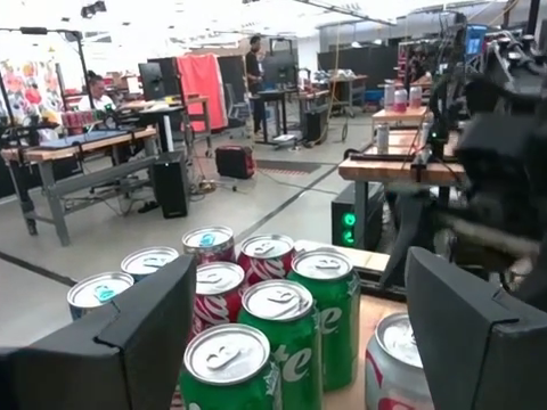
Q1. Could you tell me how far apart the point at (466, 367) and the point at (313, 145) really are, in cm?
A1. 606.5 centimeters.

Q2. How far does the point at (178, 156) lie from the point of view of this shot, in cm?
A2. 372.3 centimeters.

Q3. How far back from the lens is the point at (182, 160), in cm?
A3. 370.7 centimeters.

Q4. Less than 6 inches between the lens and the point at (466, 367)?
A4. Yes.

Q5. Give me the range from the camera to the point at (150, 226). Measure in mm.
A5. 3472 millimeters.

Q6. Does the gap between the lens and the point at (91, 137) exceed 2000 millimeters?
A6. Yes.

